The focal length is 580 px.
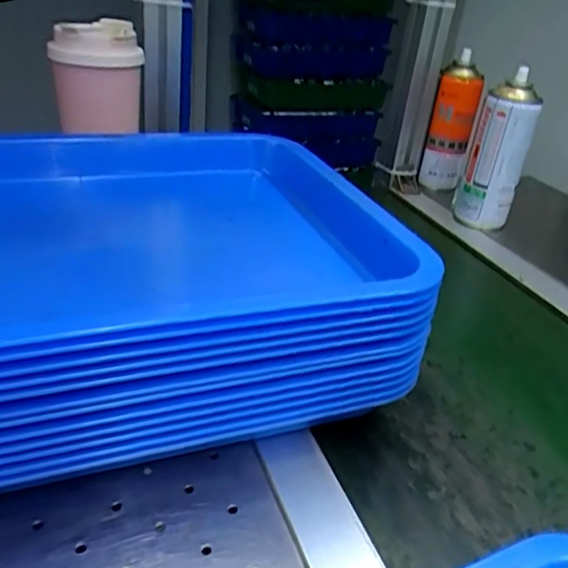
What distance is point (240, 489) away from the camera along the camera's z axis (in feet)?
1.063

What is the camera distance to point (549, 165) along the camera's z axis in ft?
5.314

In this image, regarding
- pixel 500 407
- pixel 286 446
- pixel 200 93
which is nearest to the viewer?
pixel 286 446

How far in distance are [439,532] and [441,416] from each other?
94mm

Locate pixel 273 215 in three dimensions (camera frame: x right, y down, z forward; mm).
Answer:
(-11, -67, 569)

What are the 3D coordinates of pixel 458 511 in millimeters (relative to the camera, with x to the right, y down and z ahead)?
(102, 133, 336)

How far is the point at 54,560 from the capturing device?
280 millimetres

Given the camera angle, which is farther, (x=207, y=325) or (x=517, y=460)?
(x=517, y=460)

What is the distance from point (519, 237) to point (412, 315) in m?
1.617

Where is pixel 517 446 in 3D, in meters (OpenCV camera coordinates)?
(0.155, 0.108, 0.383)

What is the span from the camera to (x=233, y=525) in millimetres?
305

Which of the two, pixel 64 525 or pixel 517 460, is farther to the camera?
pixel 517 460

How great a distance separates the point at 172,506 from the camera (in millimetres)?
311

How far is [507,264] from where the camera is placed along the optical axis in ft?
2.014

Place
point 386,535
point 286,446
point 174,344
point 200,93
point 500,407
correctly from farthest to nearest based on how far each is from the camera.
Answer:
point 200,93 > point 500,407 > point 286,446 > point 386,535 > point 174,344

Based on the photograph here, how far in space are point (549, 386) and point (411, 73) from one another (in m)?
0.442

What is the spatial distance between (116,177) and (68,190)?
4.2 centimetres

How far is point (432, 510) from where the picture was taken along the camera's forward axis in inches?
13.14

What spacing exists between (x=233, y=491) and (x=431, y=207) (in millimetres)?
530

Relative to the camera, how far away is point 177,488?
322 millimetres

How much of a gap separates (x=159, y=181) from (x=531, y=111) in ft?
1.356

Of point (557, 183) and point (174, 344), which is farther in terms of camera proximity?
point (557, 183)

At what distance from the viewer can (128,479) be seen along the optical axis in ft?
1.058
